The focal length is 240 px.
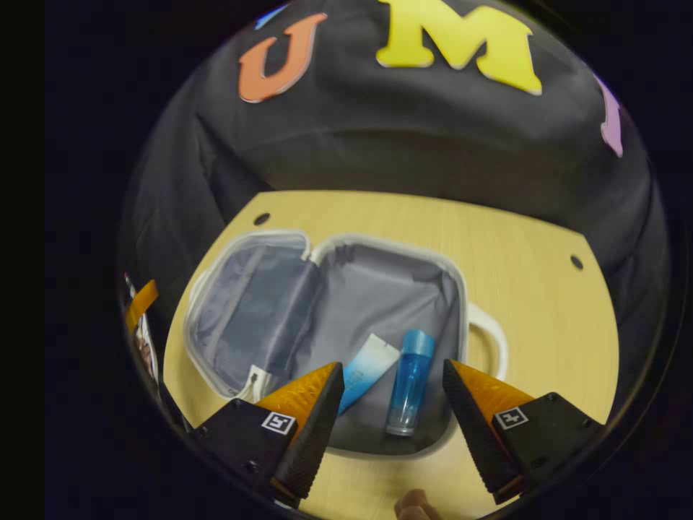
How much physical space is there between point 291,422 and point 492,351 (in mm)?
314

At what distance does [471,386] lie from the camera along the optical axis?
9.5 centimetres

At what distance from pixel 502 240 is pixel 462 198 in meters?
0.232

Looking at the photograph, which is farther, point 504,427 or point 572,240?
point 572,240

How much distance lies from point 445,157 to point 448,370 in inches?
22.37

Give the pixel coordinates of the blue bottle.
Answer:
(409, 383)

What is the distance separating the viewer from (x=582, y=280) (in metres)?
0.307

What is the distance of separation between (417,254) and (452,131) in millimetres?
392

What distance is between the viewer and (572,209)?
17.29 inches

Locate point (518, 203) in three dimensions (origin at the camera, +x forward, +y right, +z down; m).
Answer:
(0.521, 0.468, -0.198)

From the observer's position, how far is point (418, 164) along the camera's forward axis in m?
0.554

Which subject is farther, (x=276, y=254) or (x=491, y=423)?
(x=276, y=254)

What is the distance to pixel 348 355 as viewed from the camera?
287mm

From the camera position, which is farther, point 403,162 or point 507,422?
point 403,162

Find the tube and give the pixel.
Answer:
[369, 365]

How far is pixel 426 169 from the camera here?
1.828 ft

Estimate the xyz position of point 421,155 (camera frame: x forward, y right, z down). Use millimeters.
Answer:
(532, 178, -308)

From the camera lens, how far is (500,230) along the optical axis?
441 millimetres

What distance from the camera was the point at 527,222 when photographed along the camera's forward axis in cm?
45.0
